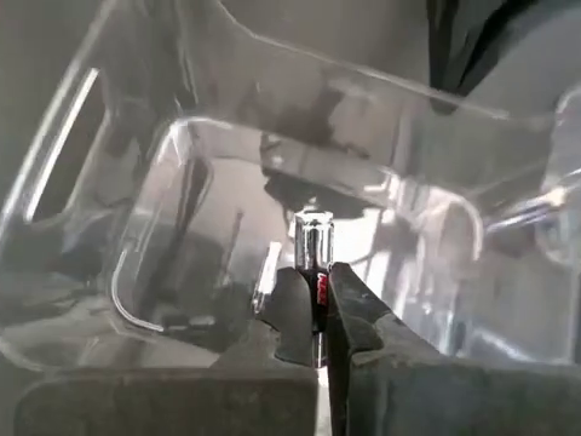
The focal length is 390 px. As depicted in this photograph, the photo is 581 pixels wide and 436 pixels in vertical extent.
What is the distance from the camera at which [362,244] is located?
0.888 ft

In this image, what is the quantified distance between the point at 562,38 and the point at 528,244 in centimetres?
18.2

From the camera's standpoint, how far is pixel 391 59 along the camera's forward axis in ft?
1.020

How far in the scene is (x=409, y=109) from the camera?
30.3 centimetres

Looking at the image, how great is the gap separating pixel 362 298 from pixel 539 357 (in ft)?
0.833

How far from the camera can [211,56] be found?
0.945 ft

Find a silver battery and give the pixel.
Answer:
(314, 242)

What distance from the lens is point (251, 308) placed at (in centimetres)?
24.8

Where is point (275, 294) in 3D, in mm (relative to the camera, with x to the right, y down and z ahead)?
(-3, 17, 87)

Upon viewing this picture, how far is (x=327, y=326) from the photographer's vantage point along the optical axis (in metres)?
0.081

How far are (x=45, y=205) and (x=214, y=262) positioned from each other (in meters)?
0.117

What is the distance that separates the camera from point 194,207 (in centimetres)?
25.9

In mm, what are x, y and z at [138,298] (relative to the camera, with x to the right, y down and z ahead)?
(-95, 50, 239)

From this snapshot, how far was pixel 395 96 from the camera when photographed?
304mm

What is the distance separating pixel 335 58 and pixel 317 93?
34 millimetres
